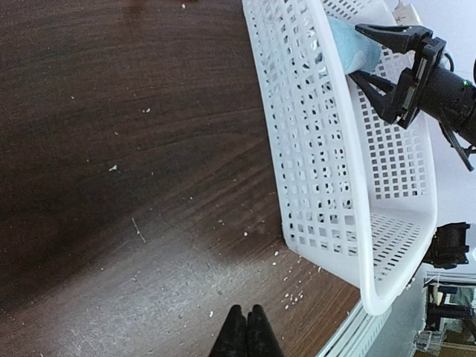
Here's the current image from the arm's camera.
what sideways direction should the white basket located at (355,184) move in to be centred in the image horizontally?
Left

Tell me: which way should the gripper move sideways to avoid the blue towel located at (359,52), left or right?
Left

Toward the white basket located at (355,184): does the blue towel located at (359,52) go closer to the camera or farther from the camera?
Closer

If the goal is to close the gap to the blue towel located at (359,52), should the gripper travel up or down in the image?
Up

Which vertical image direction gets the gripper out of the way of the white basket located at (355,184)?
Down

